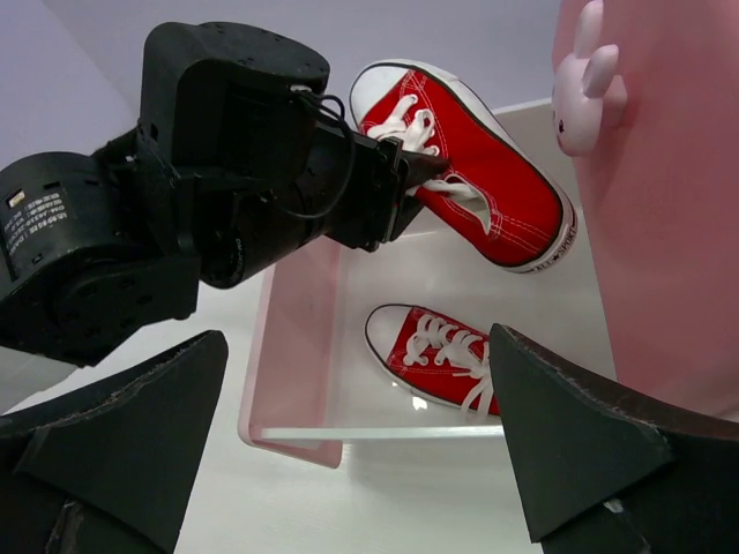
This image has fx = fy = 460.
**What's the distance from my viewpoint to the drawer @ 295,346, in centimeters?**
The distance between the camera and the drawer @ 295,346 comes out to 44.0 centimeters.

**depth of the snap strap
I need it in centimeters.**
I don't see any snap strap in this image.

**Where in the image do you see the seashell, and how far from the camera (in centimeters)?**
The camera can't see the seashell from here.

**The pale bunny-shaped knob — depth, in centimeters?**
The distance between the lens and the pale bunny-shaped knob is 21.4 centimeters.

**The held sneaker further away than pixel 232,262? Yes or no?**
Yes.

